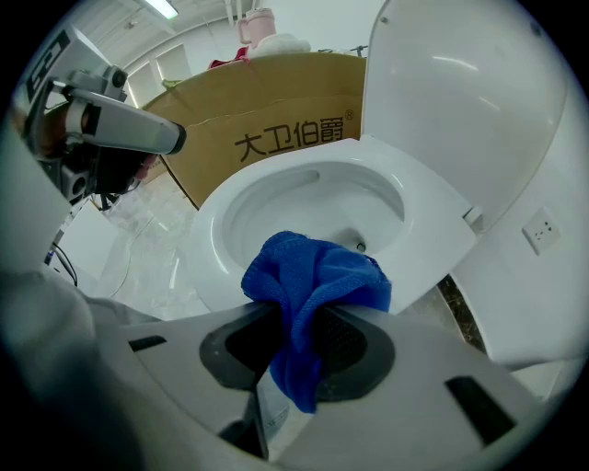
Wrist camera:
From the lens, the spot at (258, 218) is about 33 cm away.
The cardboard box located at (276, 120) lies at roughly 33 cm from the camera.
Along the camera's viewing axis, the spot at (278, 258) is 11 cm out.
The distance between the lens and the bunched blue cloth located at (314, 276) is 10 cm.
The spot at (345, 187) appears at a camera distance of 37 cm.
